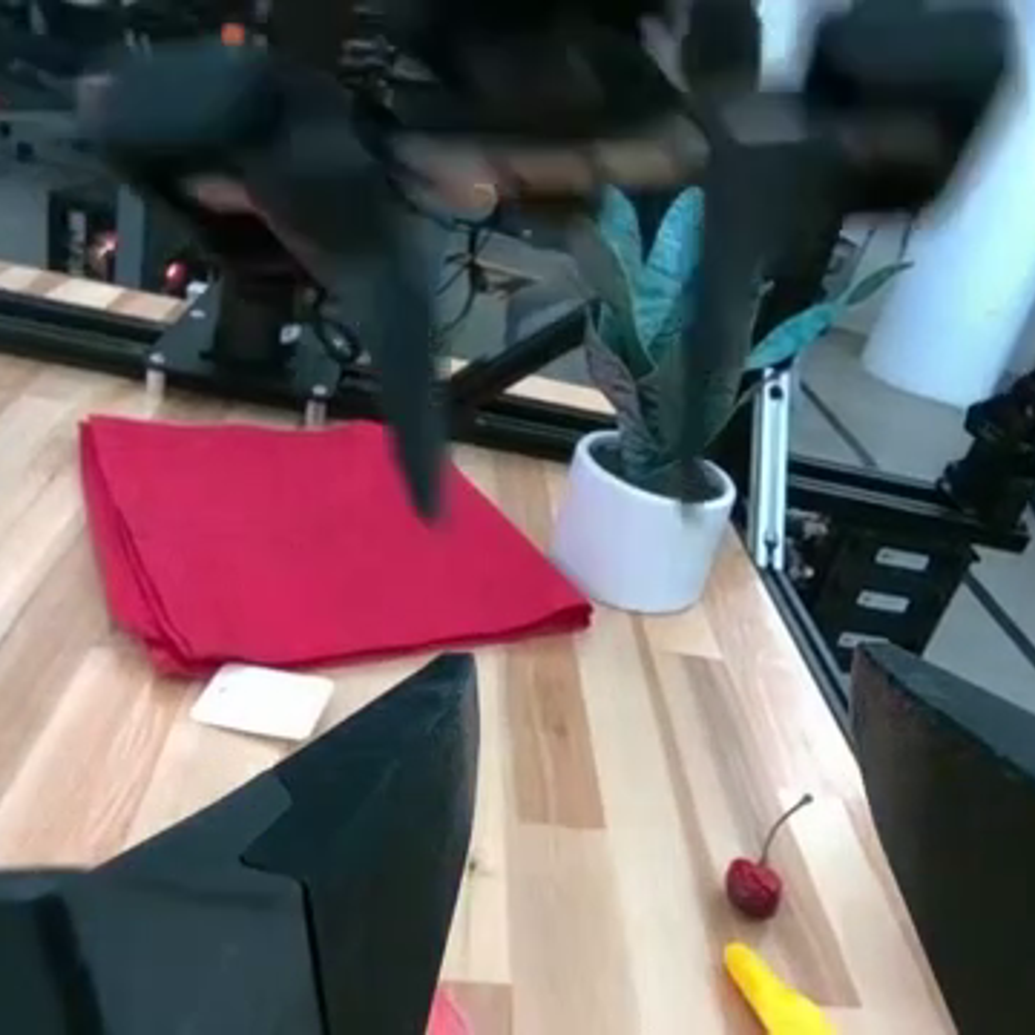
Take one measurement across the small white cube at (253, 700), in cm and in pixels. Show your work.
True size: about 5.1 cm
Endpoints: (202, 692), (324, 712)
Size in the image = sqrt((324 - 202)^2 + (712 - 692)^2) = 124 px
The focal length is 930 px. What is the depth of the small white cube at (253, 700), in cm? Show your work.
Distance from the camera = focal length * true size / size in the image = 930 * 5.1 / 124 = 38.2 cm
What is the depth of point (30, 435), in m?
0.536
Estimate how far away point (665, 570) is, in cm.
53.1
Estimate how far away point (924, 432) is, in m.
4.208
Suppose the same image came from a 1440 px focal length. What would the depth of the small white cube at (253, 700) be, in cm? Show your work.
Distance from the camera = focal length * true size / size in the image = 1440 * 5.1 / 124 = 59.2 cm
